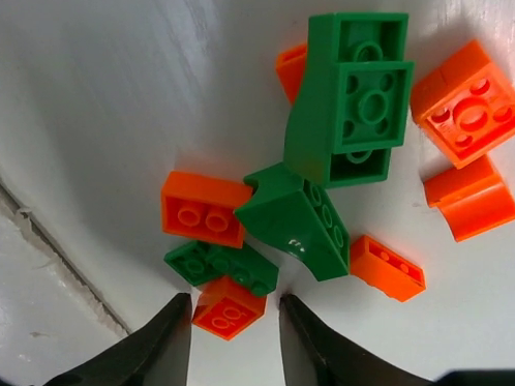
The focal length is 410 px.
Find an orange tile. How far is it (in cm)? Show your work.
Position in the image: (377, 266)
Edges: (350, 249), (420, 292)
Apparent span = √((420 − 350)² + (292 − 249)²) = 82 px
Real span ≈ 2.5 cm
Distance = focal length × real span / apparent span = 410 × 2.5 / 82 = 12.5 cm
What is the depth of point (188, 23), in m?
0.086
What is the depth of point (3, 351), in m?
0.207
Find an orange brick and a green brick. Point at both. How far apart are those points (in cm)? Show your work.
Orange brick: pixel (467, 107), depth ≈ 7.5 cm
Green brick: pixel (249, 269), depth ≈ 12.7 cm
Offset in the image plane ≈ 5.2 cm
Depth offset = 12.7 − 7.5 = 5.2 cm
Straight-line distance = √(offset in the image plane² + depth offset²) = √(5.2² + 5.2²) = 7.4 cm
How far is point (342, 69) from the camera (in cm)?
7.0
